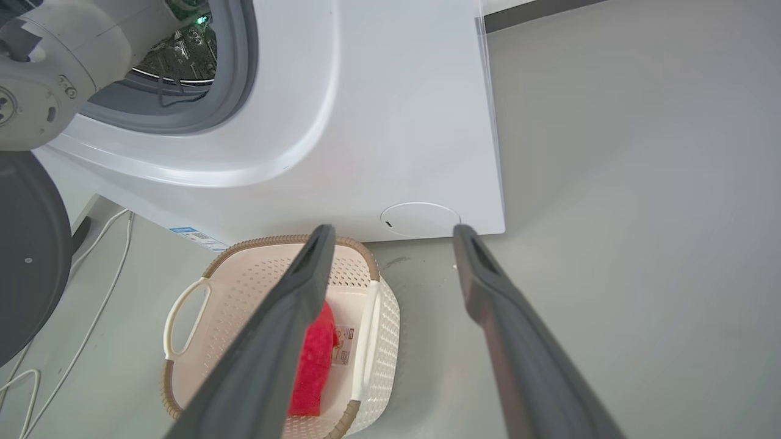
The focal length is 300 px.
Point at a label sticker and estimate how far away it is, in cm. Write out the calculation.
Pixel: (340, 354)
Edges: (340, 364), (345, 326)
Size in pixels = √((345 - 340)² + (364 - 326)²) = 38 px
Real size ≈ 5.7 cm
Depth = focal length · real size / size in pixels = 300 · 5.7 / 38 = 45.0 cm
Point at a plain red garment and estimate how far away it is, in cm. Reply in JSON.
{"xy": [321, 339], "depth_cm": 41.8}
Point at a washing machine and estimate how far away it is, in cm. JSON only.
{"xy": [296, 117], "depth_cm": 31.0}
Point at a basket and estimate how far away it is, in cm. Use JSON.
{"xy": [242, 275], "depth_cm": 49.8}
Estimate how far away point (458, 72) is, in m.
0.227
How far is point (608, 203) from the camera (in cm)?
43.9
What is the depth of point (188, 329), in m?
0.621
